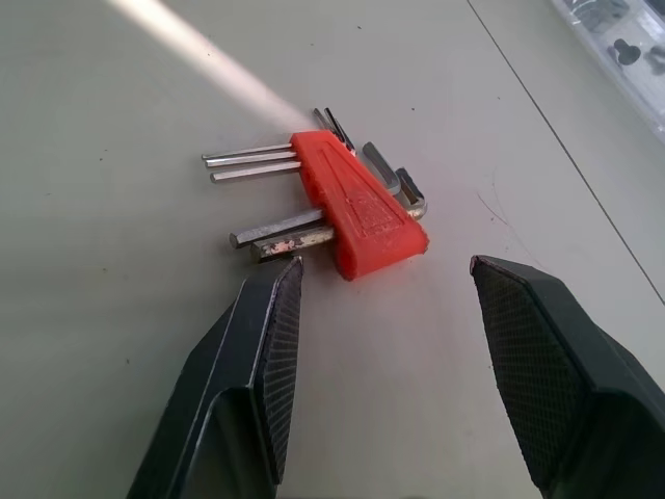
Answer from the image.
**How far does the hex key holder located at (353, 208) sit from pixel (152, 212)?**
I'd say 0.055 metres.

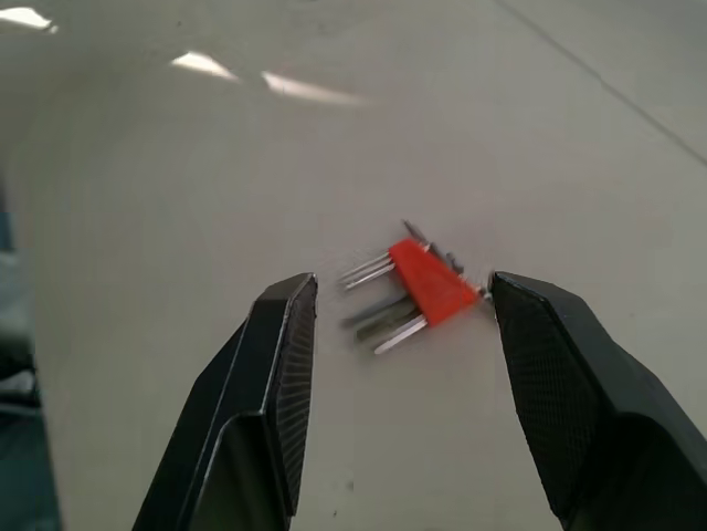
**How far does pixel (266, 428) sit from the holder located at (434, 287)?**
I'd say 0.160 metres.

